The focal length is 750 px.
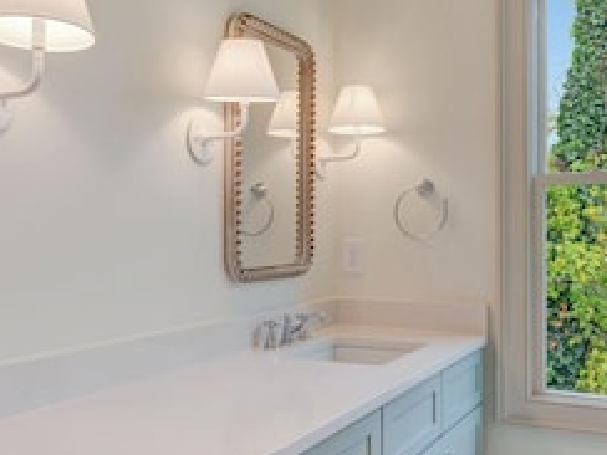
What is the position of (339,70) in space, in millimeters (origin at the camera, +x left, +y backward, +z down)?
(-130, -2802, -586)

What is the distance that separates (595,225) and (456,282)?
0.48 m

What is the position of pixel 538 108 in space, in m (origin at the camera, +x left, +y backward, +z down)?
(-0.78, -2.53, -0.40)

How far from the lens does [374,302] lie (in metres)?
2.72

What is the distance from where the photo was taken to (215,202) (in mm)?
2106

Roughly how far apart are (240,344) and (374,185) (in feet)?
2.83

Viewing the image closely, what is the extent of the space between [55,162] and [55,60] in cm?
22

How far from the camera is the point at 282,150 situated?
95.8 inches

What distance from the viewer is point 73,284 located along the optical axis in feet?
5.33

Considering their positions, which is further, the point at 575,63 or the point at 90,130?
the point at 575,63

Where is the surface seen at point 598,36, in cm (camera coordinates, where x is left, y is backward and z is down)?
(-96, -248, -63)

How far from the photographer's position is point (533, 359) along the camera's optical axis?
2497 millimetres

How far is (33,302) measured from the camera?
5.01 ft

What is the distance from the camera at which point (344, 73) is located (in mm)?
2793

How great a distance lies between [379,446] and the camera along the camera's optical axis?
1.69 metres

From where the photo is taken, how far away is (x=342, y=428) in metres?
1.49

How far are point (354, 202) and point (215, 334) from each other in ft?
2.96

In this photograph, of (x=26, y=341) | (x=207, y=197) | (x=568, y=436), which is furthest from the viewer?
(x=568, y=436)

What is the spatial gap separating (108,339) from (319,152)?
117 centimetres

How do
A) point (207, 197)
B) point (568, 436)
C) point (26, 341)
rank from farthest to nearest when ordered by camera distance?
point (568, 436), point (207, 197), point (26, 341)

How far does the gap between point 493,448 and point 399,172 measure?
99 cm

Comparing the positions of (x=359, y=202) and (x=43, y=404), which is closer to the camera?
(x=43, y=404)

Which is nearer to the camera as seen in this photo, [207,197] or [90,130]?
[90,130]
